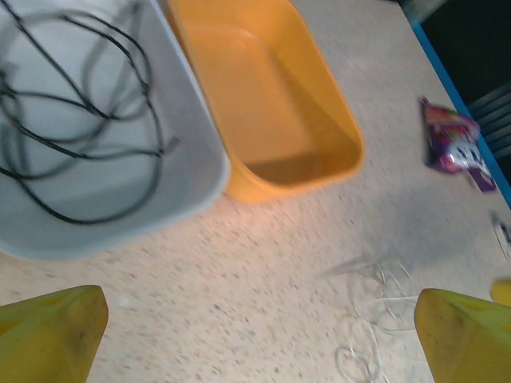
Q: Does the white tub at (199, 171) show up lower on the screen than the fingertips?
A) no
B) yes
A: A) no
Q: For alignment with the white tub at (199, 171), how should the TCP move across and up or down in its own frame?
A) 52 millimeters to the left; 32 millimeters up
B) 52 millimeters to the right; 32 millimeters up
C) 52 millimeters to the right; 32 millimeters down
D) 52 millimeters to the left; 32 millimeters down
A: D) 52 millimeters to the left; 32 millimeters down
